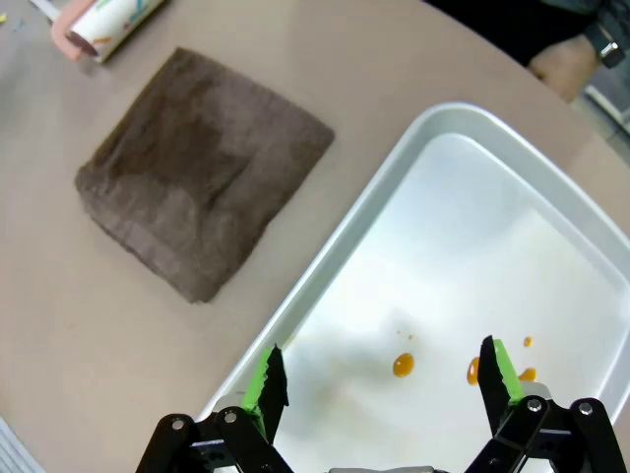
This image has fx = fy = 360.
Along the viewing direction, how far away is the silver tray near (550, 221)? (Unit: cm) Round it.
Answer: 25 centimeters
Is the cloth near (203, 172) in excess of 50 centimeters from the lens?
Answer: No
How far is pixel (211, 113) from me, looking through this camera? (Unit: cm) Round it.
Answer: 26 centimeters
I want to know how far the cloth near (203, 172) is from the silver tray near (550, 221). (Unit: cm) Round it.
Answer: 28 centimeters
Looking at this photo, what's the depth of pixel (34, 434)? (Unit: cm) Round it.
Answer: 23 centimeters
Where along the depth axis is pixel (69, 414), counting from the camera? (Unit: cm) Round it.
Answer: 23 centimeters
